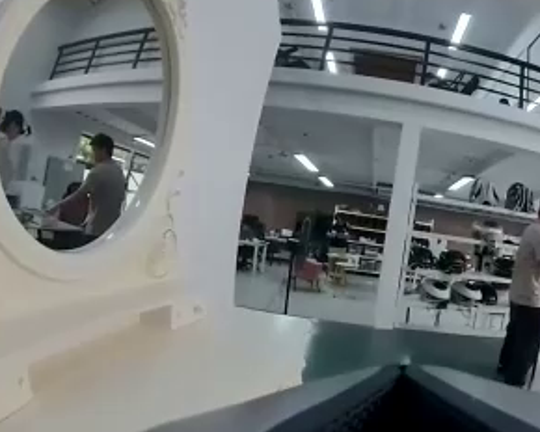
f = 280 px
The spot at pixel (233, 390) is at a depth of 0.5 m.
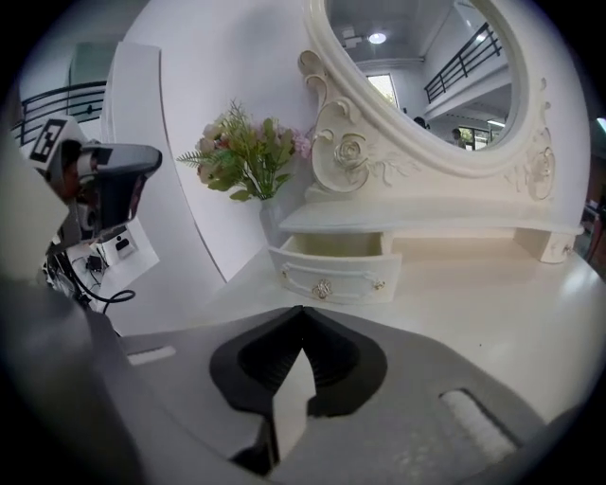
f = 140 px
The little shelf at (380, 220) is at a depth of 0.2 m.
